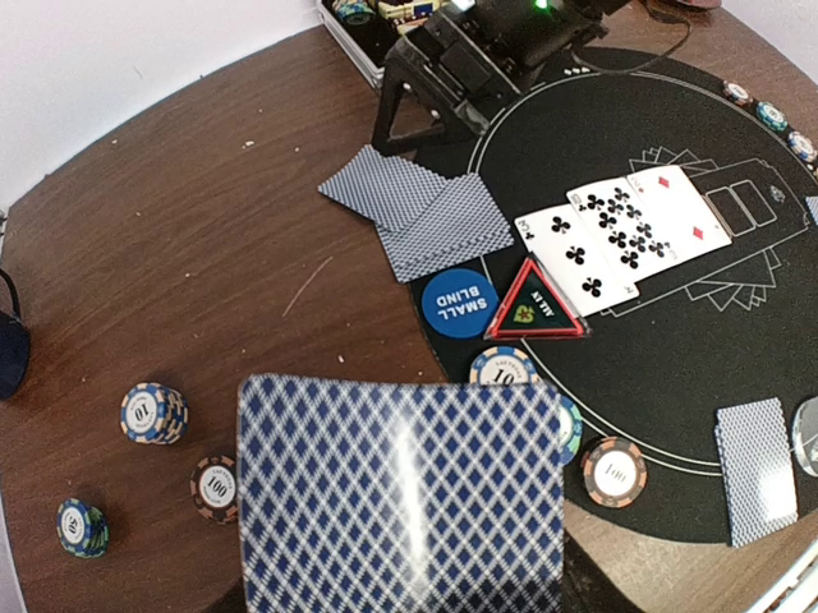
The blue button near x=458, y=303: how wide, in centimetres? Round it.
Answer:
Roughly 5 cm.
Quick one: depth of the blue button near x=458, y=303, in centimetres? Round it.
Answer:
That's 28 cm.
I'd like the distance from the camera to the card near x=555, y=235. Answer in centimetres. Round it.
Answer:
Estimated at 29 cm.
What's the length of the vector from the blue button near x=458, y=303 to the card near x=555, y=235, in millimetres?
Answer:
That's roughly 88 mm.
